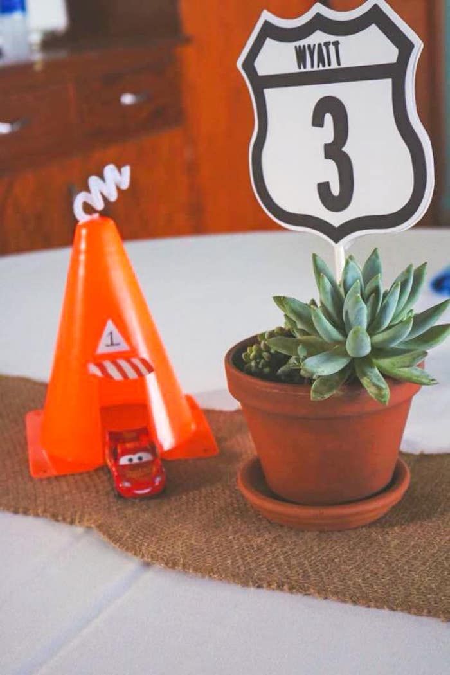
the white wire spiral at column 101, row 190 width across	0.02 meters
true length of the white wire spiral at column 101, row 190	0.05 meters
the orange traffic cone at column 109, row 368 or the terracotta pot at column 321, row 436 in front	The terracotta pot
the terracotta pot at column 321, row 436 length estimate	0.11 meters
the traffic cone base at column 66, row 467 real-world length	0.13 meters
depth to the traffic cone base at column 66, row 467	0.96 meters
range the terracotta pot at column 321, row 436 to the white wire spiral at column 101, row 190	0.24 meters
